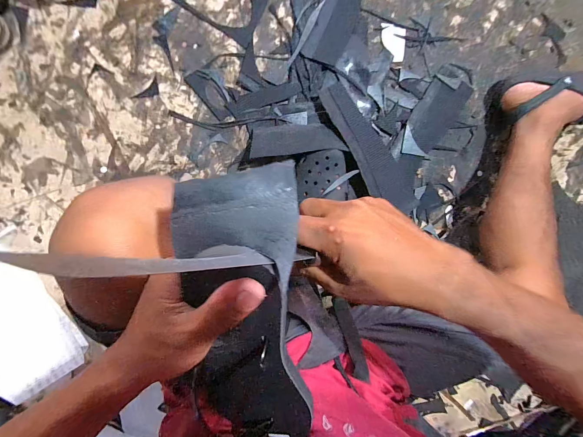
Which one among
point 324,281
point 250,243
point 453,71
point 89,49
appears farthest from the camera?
point 453,71

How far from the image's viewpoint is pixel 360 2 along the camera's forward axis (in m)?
0.569

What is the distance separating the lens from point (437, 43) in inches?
22.95

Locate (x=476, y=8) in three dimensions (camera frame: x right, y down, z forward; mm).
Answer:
(378, -427, 585)

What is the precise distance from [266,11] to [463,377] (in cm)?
87.2

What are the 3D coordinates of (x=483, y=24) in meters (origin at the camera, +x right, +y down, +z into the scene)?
(0.394, -0.398, 0.590)

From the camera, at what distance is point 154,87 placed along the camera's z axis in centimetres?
55.1

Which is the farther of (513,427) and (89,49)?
(513,427)

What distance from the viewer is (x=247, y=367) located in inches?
12.06

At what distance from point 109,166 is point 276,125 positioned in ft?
1.098

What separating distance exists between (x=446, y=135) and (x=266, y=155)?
14.93 inches

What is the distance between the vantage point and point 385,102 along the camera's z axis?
585mm

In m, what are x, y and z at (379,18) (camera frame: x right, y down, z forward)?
(0.176, -0.402, 0.577)

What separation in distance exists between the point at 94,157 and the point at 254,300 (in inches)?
21.40

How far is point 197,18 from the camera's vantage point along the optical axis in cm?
54.9

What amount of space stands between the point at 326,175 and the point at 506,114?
1.223ft

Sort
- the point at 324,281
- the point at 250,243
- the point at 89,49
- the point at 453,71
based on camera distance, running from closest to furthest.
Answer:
the point at 250,243, the point at 324,281, the point at 89,49, the point at 453,71

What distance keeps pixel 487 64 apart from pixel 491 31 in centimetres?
6.6

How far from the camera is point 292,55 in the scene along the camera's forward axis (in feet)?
1.825

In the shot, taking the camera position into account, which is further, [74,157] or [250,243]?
[74,157]

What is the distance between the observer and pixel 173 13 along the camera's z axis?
543 millimetres

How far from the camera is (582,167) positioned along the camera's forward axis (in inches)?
24.14

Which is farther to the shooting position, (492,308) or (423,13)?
(423,13)
